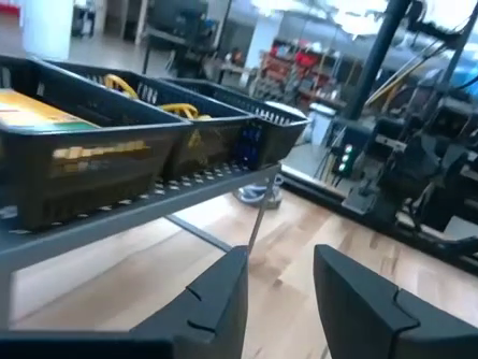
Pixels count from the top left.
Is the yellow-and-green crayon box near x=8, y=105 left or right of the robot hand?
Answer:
left
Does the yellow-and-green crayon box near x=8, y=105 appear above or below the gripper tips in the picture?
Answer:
above
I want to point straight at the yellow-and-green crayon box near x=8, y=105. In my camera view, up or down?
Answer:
up
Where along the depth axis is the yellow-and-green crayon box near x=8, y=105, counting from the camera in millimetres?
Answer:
224 mm
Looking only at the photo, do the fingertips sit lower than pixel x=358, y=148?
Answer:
yes
